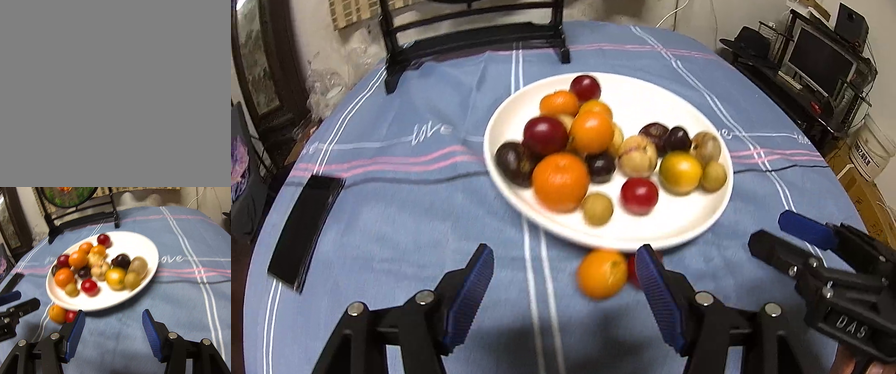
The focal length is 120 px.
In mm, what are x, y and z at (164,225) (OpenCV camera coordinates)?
(171, -194, 370)

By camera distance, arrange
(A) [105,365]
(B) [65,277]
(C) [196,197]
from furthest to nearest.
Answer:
(C) [196,197] > (B) [65,277] > (A) [105,365]

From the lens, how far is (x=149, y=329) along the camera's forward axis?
9.4cm

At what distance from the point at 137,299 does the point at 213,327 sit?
0.455 ft

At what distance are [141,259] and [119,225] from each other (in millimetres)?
333

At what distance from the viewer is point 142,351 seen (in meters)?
0.140

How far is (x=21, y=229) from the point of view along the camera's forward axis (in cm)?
111.4

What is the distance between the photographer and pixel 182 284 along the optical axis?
19.7 cm

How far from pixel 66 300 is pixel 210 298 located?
268 mm

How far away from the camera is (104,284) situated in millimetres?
240

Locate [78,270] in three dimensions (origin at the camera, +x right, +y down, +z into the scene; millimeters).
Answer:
(-78, -21, 249)

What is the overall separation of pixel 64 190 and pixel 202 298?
623 millimetres

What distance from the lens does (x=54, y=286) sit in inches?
9.63

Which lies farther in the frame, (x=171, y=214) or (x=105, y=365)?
(x=171, y=214)

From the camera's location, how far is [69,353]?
0.208ft

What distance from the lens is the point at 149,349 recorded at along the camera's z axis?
0.462 ft

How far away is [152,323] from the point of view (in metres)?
0.090

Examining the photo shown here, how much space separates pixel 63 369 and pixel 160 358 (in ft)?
0.514

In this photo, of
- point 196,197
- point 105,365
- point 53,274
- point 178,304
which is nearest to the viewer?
point 105,365

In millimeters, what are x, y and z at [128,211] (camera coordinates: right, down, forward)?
(67, -358, 560)

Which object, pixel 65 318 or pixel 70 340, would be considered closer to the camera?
pixel 70 340

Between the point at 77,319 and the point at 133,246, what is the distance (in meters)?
0.249

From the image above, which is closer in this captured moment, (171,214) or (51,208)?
(171,214)
